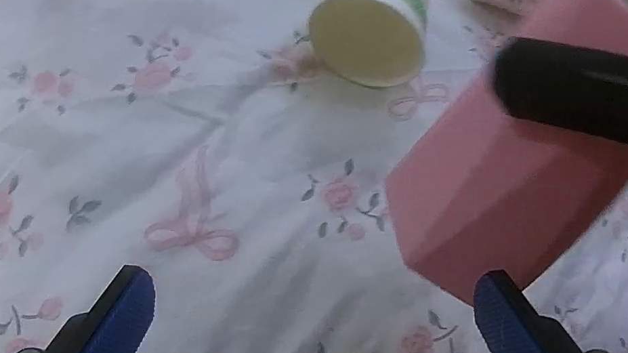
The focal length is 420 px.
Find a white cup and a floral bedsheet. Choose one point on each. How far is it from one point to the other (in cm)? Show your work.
White cup: at (368, 30), depth ≈ 22.8 cm
Floral bedsheet: at (120, 94), depth ≈ 23.0 cm
Difference across the image ≈ 15.1 cm
Depth difference = 23.0 - 22.8 = 0.2 cm
Straight-line distance = sqrt(difference across the image^2 + depth difference^2) = sqrt(15.1^2 + 0.2^2) = 15.1 cm
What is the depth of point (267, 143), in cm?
23.8
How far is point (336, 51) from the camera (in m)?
0.25
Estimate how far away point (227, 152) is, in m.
0.23
